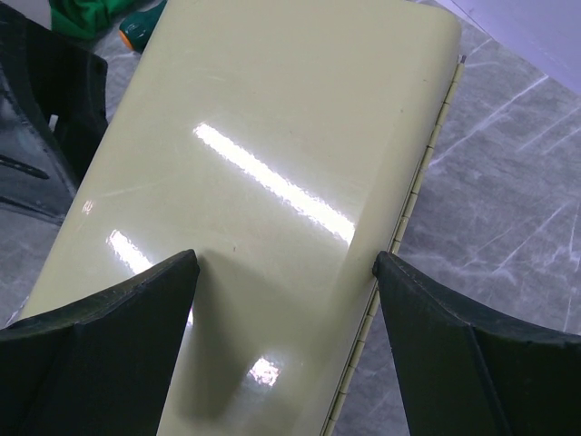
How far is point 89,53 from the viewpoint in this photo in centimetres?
23.5

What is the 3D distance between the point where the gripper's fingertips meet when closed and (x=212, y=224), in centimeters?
3.5

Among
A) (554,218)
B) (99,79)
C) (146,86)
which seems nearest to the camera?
(146,86)

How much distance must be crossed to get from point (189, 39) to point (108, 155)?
68 mm

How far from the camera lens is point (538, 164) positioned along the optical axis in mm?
349

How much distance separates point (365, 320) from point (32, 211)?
0.608 ft

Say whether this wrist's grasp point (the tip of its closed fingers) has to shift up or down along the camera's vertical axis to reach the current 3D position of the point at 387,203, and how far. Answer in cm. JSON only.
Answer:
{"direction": "up", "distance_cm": 2.3}

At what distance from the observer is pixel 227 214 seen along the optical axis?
15.3 cm

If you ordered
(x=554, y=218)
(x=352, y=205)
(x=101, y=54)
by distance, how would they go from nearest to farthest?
(x=352, y=205)
(x=554, y=218)
(x=101, y=54)

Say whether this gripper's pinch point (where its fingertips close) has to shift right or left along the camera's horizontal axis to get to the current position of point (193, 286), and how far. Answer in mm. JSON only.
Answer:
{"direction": "left", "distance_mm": 37}

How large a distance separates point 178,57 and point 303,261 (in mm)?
114

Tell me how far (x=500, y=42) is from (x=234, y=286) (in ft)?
1.28

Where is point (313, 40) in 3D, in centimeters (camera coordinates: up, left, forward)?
(7.9, -0.7, 16.0)

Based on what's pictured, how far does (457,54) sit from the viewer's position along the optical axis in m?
0.17

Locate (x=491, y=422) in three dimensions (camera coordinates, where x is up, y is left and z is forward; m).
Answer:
(-0.039, -0.036, 0.066)

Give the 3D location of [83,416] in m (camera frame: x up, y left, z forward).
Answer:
(-0.042, 0.045, 0.075)

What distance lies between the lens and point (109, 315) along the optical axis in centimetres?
8.2

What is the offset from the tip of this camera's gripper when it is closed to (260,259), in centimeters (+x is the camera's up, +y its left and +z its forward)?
(0.1, 1.0, -0.2)

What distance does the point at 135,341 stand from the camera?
94 millimetres

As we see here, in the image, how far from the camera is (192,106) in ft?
0.54

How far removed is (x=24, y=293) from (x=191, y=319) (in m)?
0.30

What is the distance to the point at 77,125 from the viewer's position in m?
0.24

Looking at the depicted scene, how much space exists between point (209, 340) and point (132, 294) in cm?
5.9

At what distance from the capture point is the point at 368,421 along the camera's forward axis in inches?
12.70

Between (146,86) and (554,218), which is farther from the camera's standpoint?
(554,218)

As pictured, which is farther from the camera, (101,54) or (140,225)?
(101,54)
